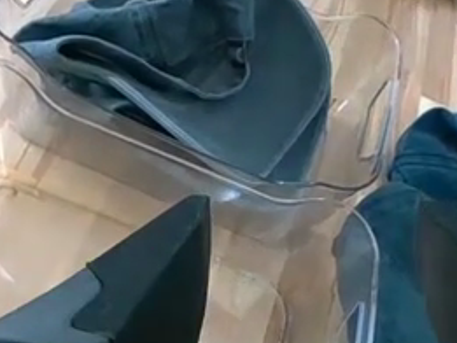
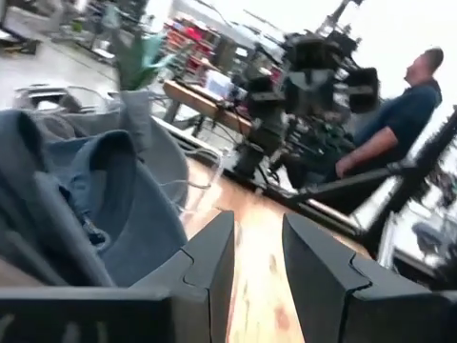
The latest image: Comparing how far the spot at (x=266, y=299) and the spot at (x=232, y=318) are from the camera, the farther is the spot at (x=266, y=299).
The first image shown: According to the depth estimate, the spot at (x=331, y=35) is 22.6 inches from the camera.
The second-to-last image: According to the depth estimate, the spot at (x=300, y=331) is 15.6 inches from the camera.
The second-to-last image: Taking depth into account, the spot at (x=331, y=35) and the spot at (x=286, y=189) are 11.3 inches apart.
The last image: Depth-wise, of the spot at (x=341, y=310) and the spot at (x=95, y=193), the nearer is the spot at (x=341, y=310).
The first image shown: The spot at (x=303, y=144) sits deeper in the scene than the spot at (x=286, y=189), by 4.5 inches.
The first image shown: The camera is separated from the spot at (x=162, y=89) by 15.7 inches.
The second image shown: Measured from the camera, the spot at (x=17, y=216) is 7.5 inches away.
